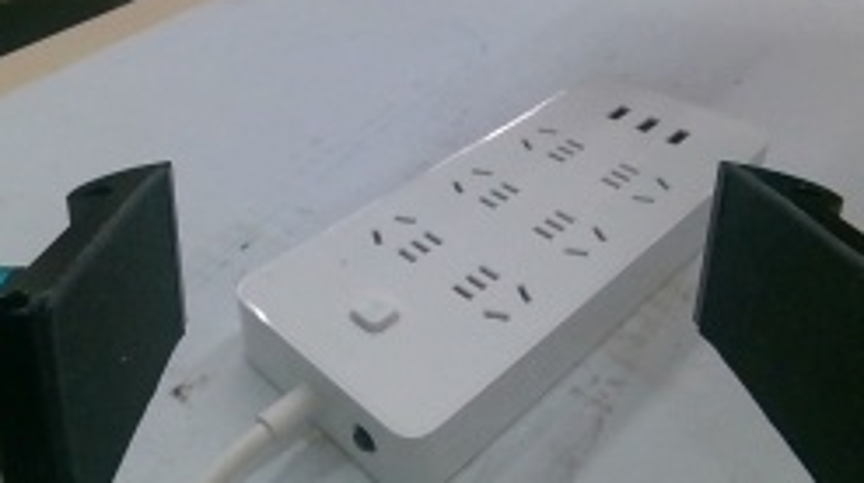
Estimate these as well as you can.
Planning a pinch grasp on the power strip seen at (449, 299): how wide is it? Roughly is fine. 9 centimeters.
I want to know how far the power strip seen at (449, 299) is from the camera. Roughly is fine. 24 centimeters.
